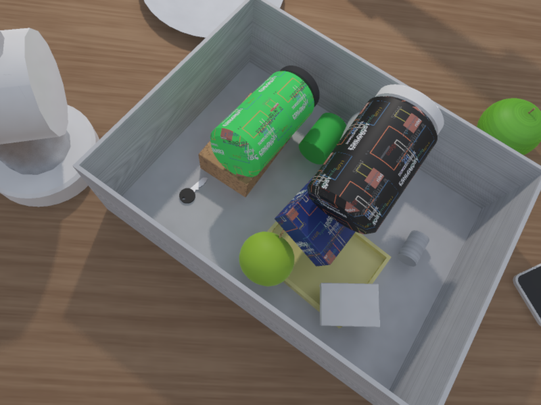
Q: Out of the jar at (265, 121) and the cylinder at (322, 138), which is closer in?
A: jar
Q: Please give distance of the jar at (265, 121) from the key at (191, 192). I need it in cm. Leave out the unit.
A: 14.7
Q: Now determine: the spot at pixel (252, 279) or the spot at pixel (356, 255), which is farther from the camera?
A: spot at pixel (356, 255)
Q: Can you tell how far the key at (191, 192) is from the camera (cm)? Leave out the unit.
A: 50.9
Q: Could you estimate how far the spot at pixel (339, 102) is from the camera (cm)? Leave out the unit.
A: 54.9
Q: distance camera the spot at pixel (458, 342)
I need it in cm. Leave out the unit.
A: 37.4
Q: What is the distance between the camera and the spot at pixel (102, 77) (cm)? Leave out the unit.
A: 56.6
